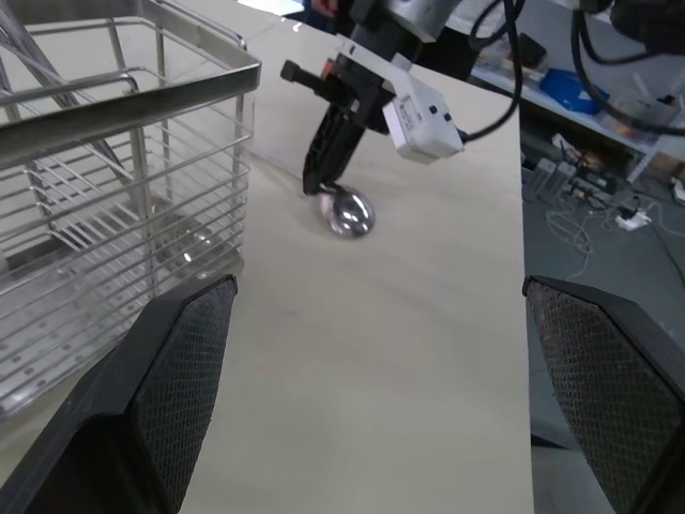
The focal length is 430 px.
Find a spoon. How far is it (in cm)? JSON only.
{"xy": [349, 213], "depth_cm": 33.4}
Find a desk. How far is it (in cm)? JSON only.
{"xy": [407, 322], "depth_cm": 28.1}
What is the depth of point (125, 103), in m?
0.140
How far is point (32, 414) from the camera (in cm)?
19.0
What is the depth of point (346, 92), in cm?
30.4
